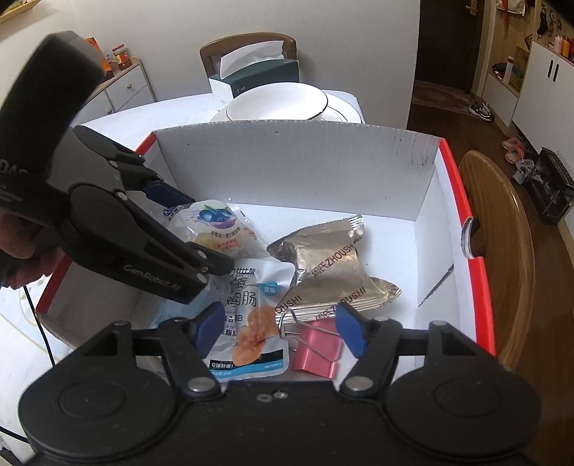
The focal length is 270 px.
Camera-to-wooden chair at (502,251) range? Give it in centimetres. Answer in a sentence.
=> The estimated depth of the wooden chair at (502,251) from the camera is 22.7 centimetres.
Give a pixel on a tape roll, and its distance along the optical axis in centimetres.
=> I don't see a tape roll.
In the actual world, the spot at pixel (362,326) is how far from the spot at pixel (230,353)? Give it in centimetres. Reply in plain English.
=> Straight-line distance, the spot at pixel (362,326) to the spot at pixel (230,353): 13.7 centimetres.
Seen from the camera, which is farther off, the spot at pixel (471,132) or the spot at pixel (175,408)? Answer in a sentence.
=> Of the spot at pixel (471,132) and the spot at pixel (175,408), the more remote from the camera is the spot at pixel (471,132).
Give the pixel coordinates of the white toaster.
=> I can't see the white toaster here.
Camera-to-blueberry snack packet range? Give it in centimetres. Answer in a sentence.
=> The camera depth at the blueberry snack packet is 22.6 centimetres.
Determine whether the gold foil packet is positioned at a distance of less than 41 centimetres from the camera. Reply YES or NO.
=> YES
